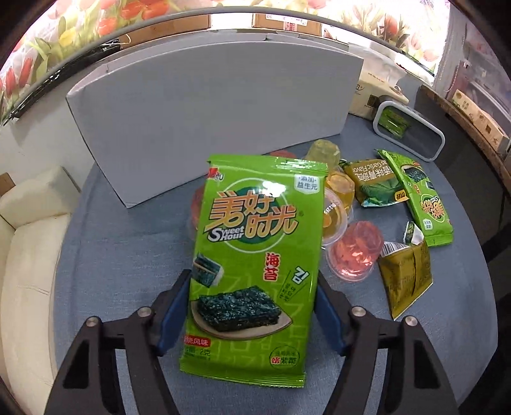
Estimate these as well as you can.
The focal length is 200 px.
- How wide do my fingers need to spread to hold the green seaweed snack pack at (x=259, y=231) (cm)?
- Close to 6.7cm.
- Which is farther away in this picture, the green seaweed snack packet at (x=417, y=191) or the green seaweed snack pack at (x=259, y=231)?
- The green seaweed snack packet is the farther one.
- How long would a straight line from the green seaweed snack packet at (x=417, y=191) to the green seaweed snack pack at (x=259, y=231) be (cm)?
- 20.9cm
